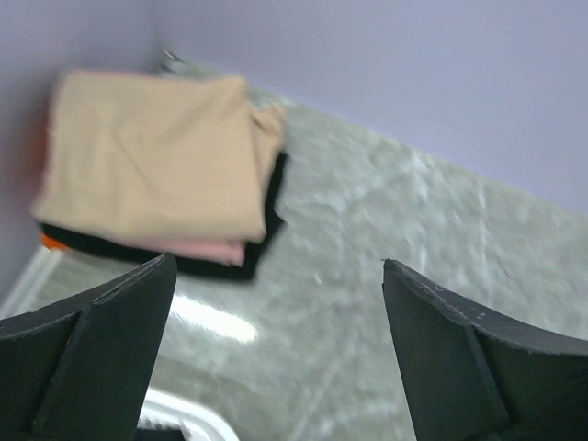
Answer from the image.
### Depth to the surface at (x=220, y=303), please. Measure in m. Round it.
The depth is 0.47 m.

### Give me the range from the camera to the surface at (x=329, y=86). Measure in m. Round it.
Its depth is about 0.56 m.

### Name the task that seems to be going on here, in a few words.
Folding and stacking clothes.

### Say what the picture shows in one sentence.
The picture shows a gripper's two dark fingers over a marbled grey surface, with a pile of folded cloth in the corner.

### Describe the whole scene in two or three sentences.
A stack of folded fabric, with a tan piece on top and pink, black and orange layers showing beneath, sits in the corner of a grey, marble-patterned surface. Plain pale walls rise behind and to the left of it. Two dark gripper fingers reach in from the bottom, and part of a white object with a rounded edge shows at the lower left.

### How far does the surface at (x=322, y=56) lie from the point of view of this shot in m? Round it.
About 0.51 m.

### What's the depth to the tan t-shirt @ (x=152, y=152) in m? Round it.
The tan t-shirt @ (x=152, y=152) sits about 0.41 m away.

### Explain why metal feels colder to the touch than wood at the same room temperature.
Metal conducts heat away from your skin faster than wood does.

